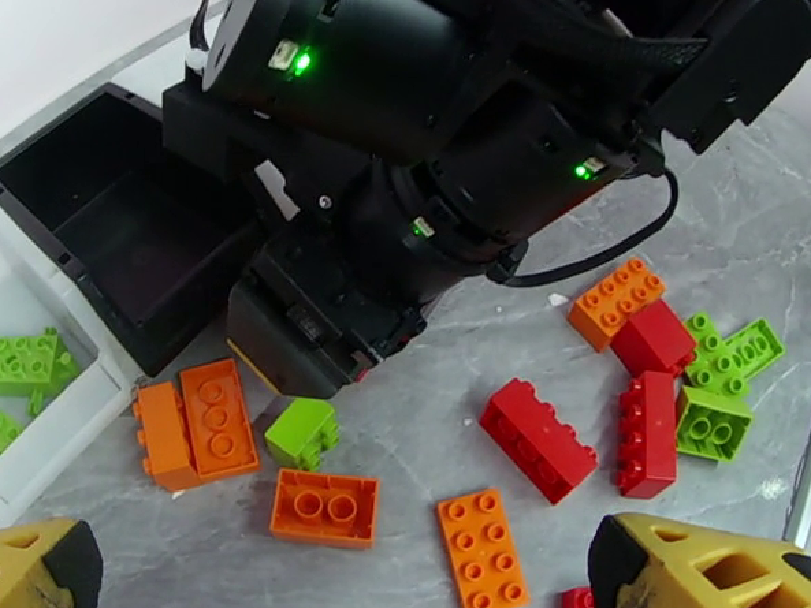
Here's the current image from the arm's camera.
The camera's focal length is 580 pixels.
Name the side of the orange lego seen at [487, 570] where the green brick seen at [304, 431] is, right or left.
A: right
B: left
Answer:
B
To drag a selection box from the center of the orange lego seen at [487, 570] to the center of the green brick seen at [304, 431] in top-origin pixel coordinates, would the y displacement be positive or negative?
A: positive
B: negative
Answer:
B
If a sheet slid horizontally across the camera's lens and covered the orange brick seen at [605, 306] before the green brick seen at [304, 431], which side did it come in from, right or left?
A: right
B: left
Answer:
A
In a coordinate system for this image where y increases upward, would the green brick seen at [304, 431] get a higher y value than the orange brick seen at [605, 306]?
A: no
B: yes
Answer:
A
